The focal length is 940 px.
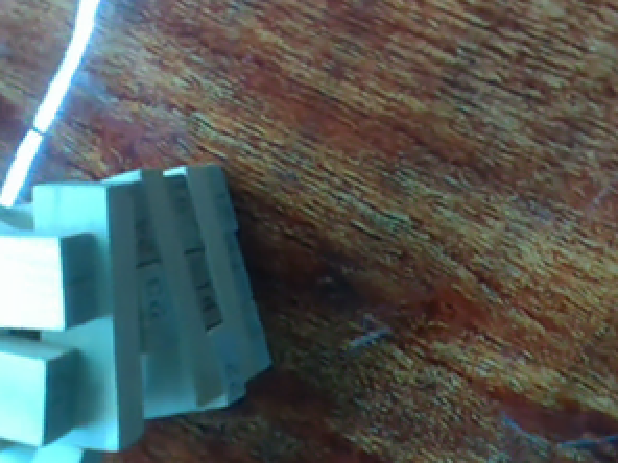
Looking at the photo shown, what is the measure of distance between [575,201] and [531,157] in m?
0.019

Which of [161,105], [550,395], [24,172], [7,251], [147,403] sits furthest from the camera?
[24,172]

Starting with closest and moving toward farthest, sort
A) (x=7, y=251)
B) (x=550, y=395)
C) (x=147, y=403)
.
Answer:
1. (x=7, y=251)
2. (x=147, y=403)
3. (x=550, y=395)

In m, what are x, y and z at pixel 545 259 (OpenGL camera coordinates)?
(0.076, -0.009, -0.304)

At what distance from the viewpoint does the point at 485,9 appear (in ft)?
0.992

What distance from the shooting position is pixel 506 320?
1.019ft

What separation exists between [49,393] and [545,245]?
0.159 meters

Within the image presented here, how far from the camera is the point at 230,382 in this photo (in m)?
0.305

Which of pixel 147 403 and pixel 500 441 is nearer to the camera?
pixel 147 403

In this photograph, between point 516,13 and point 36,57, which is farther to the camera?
point 36,57

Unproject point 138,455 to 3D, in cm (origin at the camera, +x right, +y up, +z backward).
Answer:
(-6.7, -8.8, -36.6)

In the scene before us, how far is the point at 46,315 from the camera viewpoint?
0.814 ft

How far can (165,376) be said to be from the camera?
0.285m

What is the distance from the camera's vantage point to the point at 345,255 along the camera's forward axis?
12.89 inches

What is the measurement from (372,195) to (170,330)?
0.280 feet

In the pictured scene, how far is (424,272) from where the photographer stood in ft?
1.044

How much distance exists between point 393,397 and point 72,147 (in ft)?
0.506

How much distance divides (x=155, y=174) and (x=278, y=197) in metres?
0.057

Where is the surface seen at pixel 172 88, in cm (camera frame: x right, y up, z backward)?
(-5.0, 5.2, -34.3)

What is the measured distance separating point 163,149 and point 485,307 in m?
0.130

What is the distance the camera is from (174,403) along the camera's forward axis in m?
0.288

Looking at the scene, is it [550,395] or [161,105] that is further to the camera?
[161,105]

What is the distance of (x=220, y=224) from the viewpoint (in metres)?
0.326
